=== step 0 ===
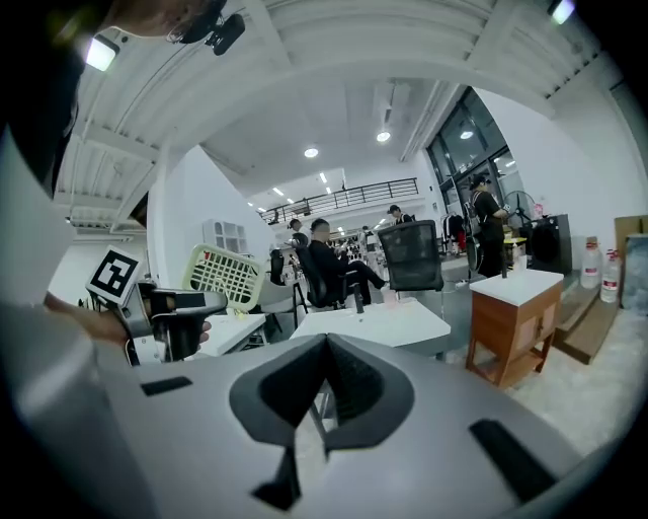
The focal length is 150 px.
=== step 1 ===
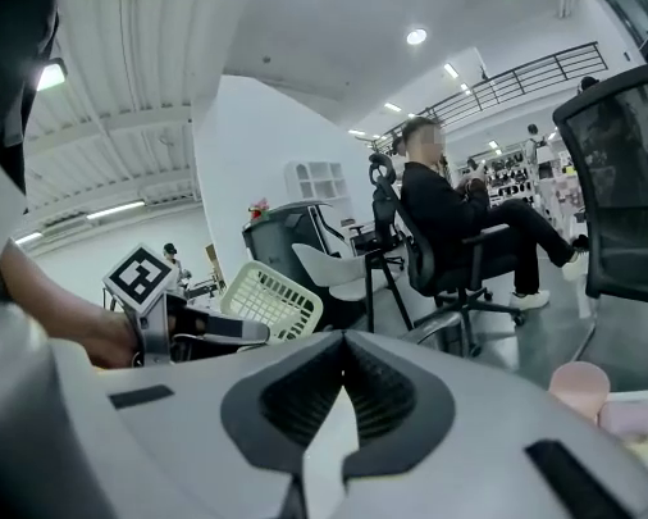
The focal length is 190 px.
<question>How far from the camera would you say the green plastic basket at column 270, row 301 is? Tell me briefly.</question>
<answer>27 centimeters from the camera.</answer>
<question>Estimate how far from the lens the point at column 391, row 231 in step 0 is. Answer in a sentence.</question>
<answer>It's roughly 122 centimeters from the lens.</answer>
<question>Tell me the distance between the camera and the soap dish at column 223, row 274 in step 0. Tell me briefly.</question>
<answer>About 23 centimeters from the camera.</answer>
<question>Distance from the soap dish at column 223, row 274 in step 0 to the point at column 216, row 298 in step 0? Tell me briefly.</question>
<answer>Estimated: 6 centimeters.</answer>
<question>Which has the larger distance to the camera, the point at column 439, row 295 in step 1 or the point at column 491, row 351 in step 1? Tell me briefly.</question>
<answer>The point at column 439, row 295 in step 1.</answer>
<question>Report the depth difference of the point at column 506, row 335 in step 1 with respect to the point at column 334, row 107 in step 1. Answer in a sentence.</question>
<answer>That's about -509 centimeters.</answer>
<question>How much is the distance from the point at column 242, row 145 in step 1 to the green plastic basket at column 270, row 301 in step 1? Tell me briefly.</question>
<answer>About 285 centimeters apart.</answer>
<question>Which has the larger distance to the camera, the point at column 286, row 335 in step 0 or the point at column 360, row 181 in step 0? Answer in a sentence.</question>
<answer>It's the point at column 360, row 181 in step 0.</answer>
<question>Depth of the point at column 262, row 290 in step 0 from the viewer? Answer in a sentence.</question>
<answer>I'd estimate 128 centimeters.</answer>
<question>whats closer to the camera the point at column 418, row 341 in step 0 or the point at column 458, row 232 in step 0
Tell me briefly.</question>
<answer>The point at column 418, row 341 in step 0.</answer>
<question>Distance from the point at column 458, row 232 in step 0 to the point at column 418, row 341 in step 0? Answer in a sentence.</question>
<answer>That's roughly 580 centimeters.</answer>
